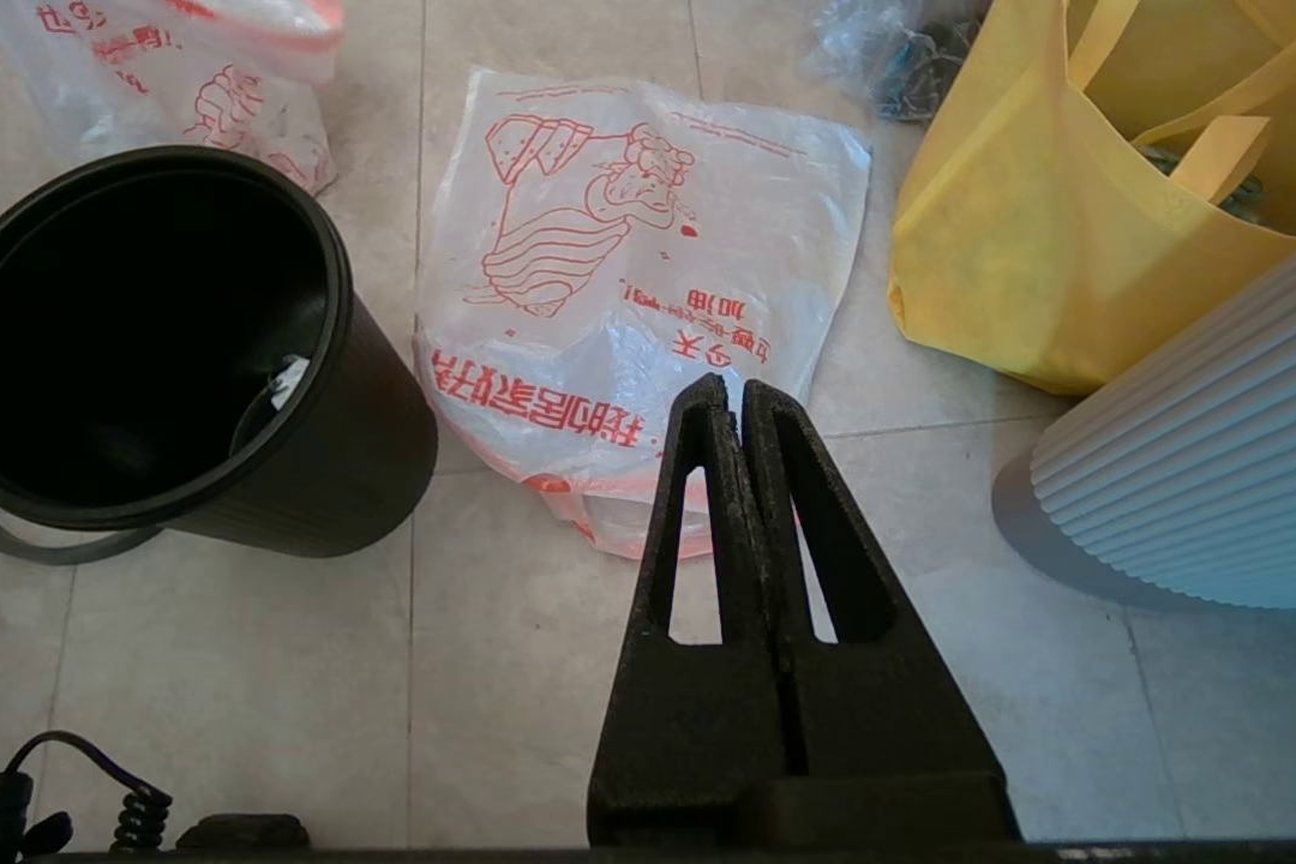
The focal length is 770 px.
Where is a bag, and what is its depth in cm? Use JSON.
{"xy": [634, 265], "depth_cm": 59.6}
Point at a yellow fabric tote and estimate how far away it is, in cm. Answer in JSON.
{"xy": [1066, 250], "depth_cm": 51.4}
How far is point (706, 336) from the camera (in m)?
0.58
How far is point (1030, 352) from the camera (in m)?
0.58
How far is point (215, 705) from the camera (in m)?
0.61
